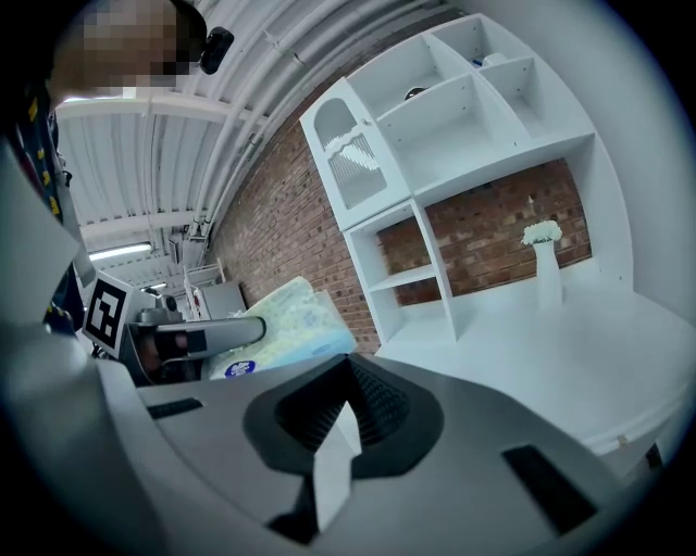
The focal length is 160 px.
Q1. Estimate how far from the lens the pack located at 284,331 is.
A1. roughly 6.1 inches

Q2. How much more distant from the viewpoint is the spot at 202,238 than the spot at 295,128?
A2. roughly 51.0 inches

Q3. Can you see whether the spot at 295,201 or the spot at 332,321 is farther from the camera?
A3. the spot at 295,201

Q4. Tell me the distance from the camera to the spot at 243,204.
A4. roughly 67.2 inches

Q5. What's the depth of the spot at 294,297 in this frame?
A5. roughly 6.7 inches

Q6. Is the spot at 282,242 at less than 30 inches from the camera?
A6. nope

